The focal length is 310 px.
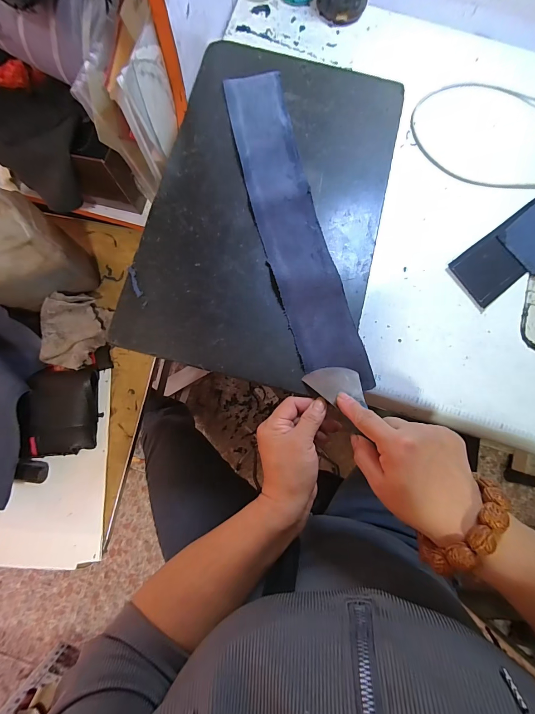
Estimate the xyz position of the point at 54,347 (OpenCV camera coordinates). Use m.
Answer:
(-0.376, -0.016, 0.545)

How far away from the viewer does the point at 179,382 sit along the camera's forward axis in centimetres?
107.7

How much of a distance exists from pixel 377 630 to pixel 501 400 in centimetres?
27.7

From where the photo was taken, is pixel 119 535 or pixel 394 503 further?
pixel 119 535

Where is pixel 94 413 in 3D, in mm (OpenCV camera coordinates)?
(-302, 97, 538)

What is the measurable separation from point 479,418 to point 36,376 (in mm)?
649

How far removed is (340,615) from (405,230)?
38.9 cm

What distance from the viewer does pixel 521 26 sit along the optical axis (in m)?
0.41

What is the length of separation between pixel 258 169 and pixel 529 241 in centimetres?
33.2

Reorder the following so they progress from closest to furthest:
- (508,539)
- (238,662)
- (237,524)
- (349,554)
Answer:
(238,662) < (508,539) < (237,524) < (349,554)

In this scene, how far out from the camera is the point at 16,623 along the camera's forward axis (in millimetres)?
947

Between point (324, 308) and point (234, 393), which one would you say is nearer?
point (324, 308)

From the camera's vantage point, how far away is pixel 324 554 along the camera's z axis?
327 mm

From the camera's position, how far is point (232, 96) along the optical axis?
370 mm

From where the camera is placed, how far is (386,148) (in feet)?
1.21

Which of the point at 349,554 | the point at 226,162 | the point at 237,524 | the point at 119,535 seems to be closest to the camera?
the point at 237,524

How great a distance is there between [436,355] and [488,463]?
95.3cm

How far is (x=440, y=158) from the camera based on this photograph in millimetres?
391

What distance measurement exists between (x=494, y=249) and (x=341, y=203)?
19.7cm

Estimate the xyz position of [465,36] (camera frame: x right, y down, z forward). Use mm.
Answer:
(276, -446, 430)

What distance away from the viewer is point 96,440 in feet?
1.76

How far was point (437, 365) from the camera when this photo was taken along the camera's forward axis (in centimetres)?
35.5

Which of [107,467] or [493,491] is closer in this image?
[493,491]
